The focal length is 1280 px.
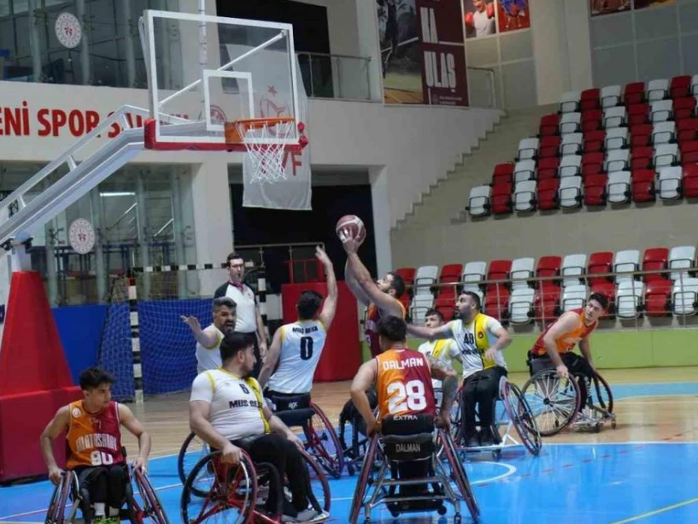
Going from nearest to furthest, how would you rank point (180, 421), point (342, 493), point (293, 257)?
point (342, 493) → point (180, 421) → point (293, 257)

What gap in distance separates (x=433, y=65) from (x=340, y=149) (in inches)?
116

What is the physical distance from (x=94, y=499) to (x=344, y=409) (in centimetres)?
320

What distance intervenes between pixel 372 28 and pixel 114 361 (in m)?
7.74

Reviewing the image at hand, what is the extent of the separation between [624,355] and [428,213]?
5661 mm

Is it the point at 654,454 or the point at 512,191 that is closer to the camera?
the point at 654,454

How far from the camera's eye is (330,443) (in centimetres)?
1212

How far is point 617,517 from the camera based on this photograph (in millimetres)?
7458

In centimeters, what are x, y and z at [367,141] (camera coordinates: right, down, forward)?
(32, -206, 2183)

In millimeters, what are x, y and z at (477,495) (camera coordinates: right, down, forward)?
(866, 1577, 8630)

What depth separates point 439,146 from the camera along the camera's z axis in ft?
76.6

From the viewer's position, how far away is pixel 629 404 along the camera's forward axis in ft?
44.7

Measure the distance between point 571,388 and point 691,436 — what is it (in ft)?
4.82

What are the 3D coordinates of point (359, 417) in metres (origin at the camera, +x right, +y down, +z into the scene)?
(0.08, 1.17, 9.57)

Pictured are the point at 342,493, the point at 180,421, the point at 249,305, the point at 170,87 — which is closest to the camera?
the point at 342,493

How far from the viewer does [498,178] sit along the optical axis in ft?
72.1

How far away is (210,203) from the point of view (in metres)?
19.4

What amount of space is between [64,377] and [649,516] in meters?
5.63

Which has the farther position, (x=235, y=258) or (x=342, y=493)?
(x=235, y=258)

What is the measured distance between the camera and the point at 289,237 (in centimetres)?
2454

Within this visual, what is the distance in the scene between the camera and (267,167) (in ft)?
37.7

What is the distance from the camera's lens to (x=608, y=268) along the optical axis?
1912 centimetres

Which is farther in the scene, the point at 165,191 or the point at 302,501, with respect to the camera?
the point at 165,191
